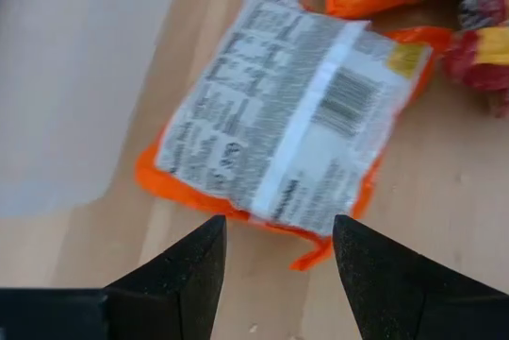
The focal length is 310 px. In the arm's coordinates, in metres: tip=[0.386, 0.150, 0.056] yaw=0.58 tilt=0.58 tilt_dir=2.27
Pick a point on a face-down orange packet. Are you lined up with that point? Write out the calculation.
Face-down orange packet: pixel (286, 123)
Where the gripper would land: (278, 229)
Offset right in the image: about 0.004 m
Offset up in the image: about 0.045 m
Image right, in the arm's axes = (cos(yaw), sin(yaw)) = (cos(0.58), sin(0.58)) = (0.836, 0.548)
Image up, in the arm's axes = (-sin(yaw), cos(yaw)) = (-0.548, 0.836)
Move = offset right * image right + offset up * image up = 0.004 * (0.836, 0.548) + 0.045 * (-0.548, 0.836) = (-0.021, 0.040) m
Target = tip + move = (0.386, 0.150) + (-0.021, 0.040) = (0.365, 0.190) m
Distance to move = sqrt((-0.021)^2 + 0.040^2) = 0.045 m
Lined up (within 0.02 m)? 0.045 >= 0.02, so no
